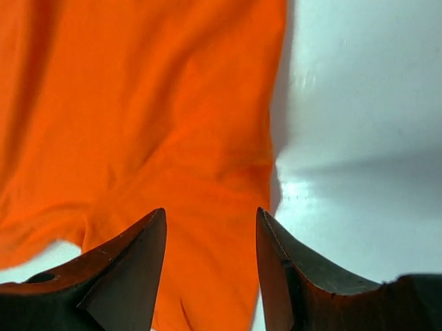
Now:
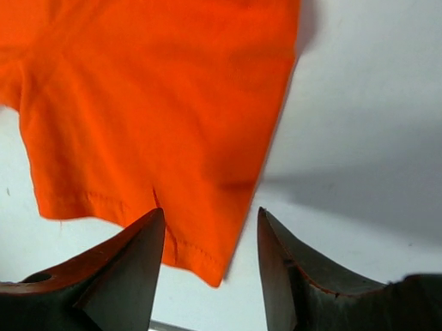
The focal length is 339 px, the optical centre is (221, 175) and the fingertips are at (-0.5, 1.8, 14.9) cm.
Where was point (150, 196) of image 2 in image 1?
[178, 306]
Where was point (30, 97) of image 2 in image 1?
[91, 238]
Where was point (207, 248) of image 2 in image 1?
out of view
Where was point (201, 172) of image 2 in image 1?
[216, 288]
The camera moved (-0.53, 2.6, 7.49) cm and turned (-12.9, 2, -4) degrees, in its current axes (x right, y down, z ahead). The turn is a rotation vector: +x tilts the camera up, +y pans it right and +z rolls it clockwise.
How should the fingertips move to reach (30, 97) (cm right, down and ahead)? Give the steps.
Match in image 1: (91, 238)
Lens distortion: small
Corrected for the turn = (91, 238) rotated by (12.9, -2, 4) degrees = (78, 152)
Shift in y = 152 - 97 = 55 px
Pixels from centre = 152 - 175 = -23 px
Depth = (focal length * move down - pixels from centre * move ahead) / shift = (339 * 2.6 - (-23) * 7.49) / 55 = (881.4 - (-172.27)) / 55 = 1053.67 / 55 = 19.2 cm
Right of the camera: about -11.0 cm
Down from the camera: about -4.5 cm
From the fingertips = (right, down, depth) - fingertips = (-11.0, -4.5, 19.2) - (-0.5, 1.8, 14.9) = (-10.5, -6.3, 4.3) cm
Would closing now pinch that exact spot? no
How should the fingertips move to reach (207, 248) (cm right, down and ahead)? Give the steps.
Match in image 1: out of view, so can't triangulate
Depth: about 19.4 cm
Right of the camera = (x - centre x) * depth / focal length = (207 - 221) * 19.4 / 339 = -0.8 cm
Down from the camera = (y - centre y) * depth / focal length = (248 - 175) * 19.4 / 339 = 4.2 cm
From the fingertips = (right, down, depth) - fingertips = (-0.8, 4.2, 19.4) - (-0.5, 1.8, 14.9) = (-0.3, 2.4, 4.5) cm
Would closing now pinch that exact spot? no
